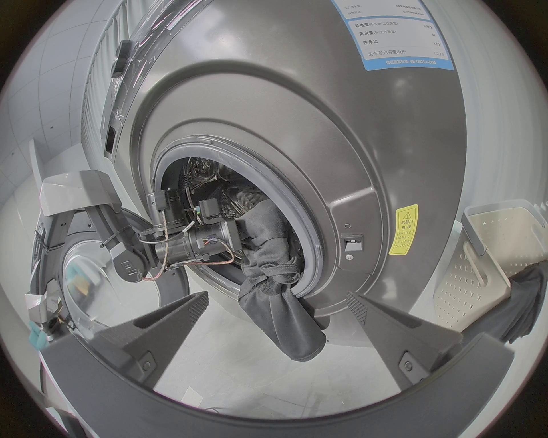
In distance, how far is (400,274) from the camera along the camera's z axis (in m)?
0.13

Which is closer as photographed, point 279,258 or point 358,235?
point 358,235

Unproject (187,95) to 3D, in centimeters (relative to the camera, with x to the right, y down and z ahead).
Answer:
(-8.4, -11.9, 10.4)

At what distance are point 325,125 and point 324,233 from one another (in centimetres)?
10.0

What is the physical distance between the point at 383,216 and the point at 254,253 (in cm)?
18.4

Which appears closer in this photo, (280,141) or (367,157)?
(367,157)

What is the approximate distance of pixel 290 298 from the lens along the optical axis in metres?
0.24

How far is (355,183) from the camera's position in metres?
0.10

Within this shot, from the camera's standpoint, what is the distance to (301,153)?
0.354 ft

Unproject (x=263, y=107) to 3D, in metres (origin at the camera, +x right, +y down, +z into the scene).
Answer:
(-0.008, -0.082, 0.095)

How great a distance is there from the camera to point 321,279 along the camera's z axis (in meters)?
0.19

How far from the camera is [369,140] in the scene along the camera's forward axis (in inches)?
3.13

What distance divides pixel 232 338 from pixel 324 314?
491 millimetres

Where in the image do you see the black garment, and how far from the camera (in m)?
(280, 320), 0.243 m

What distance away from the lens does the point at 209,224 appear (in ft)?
0.74

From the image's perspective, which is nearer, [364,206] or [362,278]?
[364,206]

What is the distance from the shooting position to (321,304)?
0.23m

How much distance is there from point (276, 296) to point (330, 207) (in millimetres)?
199
